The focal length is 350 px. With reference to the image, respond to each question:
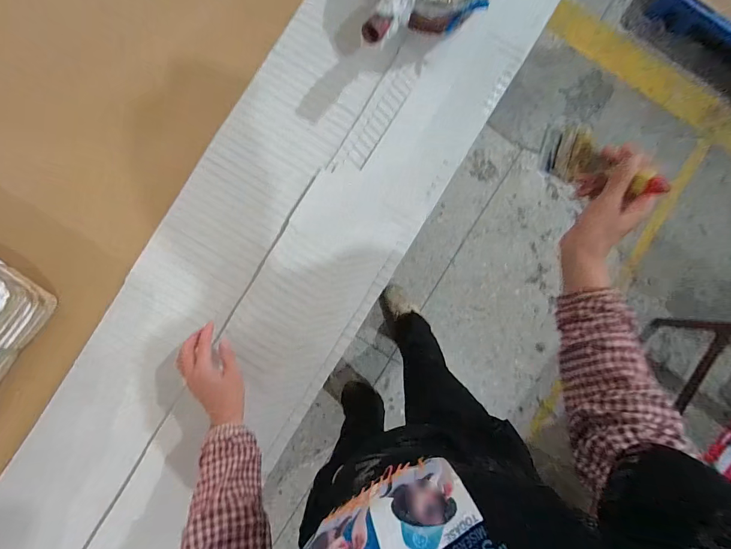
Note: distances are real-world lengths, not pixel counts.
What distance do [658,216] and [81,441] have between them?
190.9 cm

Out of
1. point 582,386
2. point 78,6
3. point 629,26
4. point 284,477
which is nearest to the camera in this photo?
point 582,386

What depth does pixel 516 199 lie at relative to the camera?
139.9cm

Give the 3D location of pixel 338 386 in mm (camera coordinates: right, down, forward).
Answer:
(-101, 415, 1291)

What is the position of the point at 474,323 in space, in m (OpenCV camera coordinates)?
(0.427, 0.193, 1.362)

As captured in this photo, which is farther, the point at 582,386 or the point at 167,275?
the point at 167,275

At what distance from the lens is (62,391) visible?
0.580 metres

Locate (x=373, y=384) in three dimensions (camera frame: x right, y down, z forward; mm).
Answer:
(31, 417, 1325)

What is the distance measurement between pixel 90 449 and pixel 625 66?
7.152ft

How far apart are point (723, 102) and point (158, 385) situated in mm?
2114

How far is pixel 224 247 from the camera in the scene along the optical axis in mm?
586

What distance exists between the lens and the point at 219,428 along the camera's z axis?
1.542 feet

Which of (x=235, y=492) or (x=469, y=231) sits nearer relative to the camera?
(x=235, y=492)

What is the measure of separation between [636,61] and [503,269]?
42.94 inches

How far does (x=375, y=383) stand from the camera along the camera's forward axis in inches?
52.03

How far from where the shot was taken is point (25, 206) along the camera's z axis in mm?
604

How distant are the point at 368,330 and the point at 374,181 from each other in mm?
828

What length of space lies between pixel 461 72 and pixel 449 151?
0.140 meters

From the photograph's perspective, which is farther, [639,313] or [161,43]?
[639,313]

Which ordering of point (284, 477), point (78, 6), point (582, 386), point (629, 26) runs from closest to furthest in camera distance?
point (582, 386) < point (78, 6) < point (284, 477) < point (629, 26)

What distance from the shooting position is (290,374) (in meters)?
0.582

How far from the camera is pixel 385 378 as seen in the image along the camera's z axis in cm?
131.7

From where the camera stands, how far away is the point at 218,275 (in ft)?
1.918
